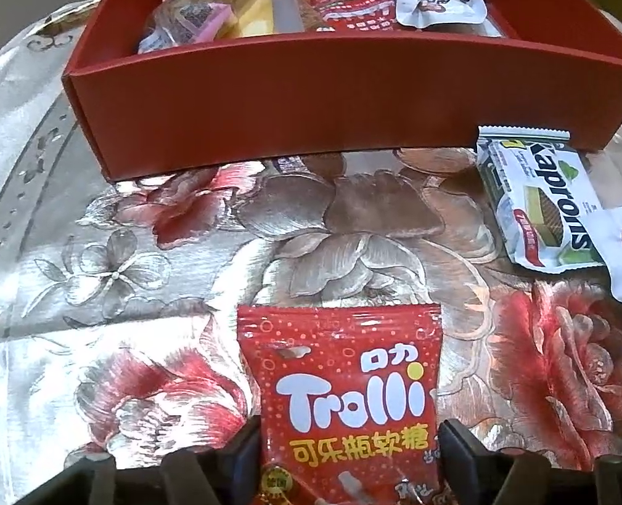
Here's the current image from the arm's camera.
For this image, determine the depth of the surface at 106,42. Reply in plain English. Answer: The camera's distance to the surface at 106,42 comes out to 7.7 inches.
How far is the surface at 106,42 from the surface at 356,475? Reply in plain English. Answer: From the surface at 106,42 to the surface at 356,475 it is 8.6 inches.
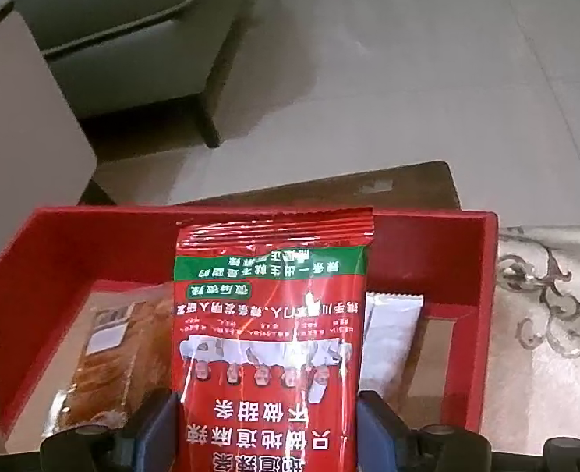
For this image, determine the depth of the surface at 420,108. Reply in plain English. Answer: The camera's distance to the surface at 420,108 comes out to 37.1 inches.
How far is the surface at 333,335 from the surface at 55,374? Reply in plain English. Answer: From the surface at 333,335 to the surface at 55,374 it is 10.1 inches.
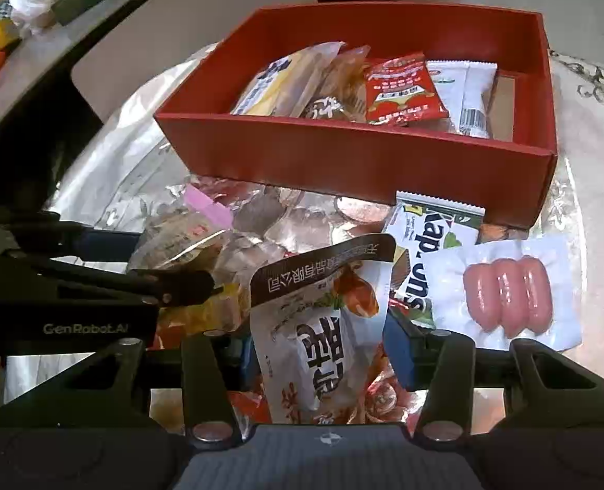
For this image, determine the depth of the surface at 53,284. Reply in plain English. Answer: The camera's distance to the surface at 53,284 comes out to 4.5 inches.
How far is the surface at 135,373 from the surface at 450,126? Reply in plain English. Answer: From the surface at 135,373 to the surface at 450,126 it is 9.7 inches.
